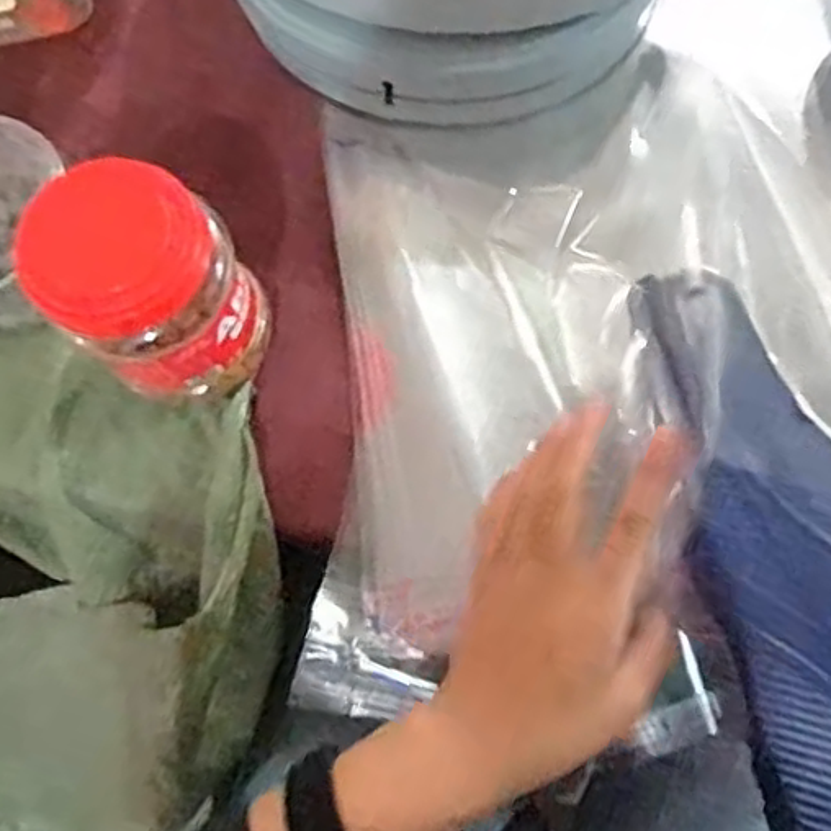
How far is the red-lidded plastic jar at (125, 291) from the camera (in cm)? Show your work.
Edges: (36, 191), (259, 366)
True span ≈ 15.1 cm
Span in pixels = √((259 - 36)² + (366 - 191)²) = 283 px
Focal length ≈ 940 px
Distance = focal length · true span / span in pixels = 940 · 15.1 / 283 = 50.2 cm
